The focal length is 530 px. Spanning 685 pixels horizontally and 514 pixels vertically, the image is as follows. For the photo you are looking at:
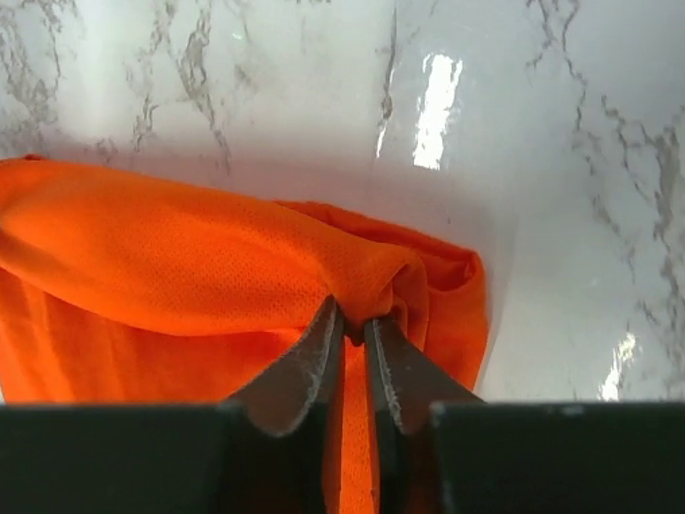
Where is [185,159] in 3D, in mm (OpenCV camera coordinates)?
(-59, -37, 200)

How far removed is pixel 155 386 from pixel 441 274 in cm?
12.9

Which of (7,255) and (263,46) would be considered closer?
(263,46)

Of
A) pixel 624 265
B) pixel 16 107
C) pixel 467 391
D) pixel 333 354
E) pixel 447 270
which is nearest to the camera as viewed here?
pixel 467 391

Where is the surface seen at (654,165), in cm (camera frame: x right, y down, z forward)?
(7.6, -2.2, 12.4)

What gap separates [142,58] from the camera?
191 millimetres

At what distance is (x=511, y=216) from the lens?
0.480 ft

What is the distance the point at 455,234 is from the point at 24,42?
196mm

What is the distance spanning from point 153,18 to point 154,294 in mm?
95

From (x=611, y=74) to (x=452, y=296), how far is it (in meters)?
0.071

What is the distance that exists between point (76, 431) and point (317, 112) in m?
0.142

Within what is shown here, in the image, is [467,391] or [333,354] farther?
[333,354]

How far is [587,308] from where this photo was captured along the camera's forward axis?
0.146 meters

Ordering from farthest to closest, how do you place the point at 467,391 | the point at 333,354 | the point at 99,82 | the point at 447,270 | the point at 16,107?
the point at 16,107, the point at 99,82, the point at 447,270, the point at 333,354, the point at 467,391

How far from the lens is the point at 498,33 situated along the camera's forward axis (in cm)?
12.9

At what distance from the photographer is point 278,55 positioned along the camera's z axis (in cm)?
16.3

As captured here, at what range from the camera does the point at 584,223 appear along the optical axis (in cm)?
13.7

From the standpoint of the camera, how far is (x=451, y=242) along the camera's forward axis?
0.520 ft

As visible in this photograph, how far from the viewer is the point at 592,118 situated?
0.126m

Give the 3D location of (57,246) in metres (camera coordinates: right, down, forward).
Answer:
(-0.106, -0.004, 0.199)

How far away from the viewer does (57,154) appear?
0.777 feet

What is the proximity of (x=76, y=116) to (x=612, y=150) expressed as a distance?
8.03 inches
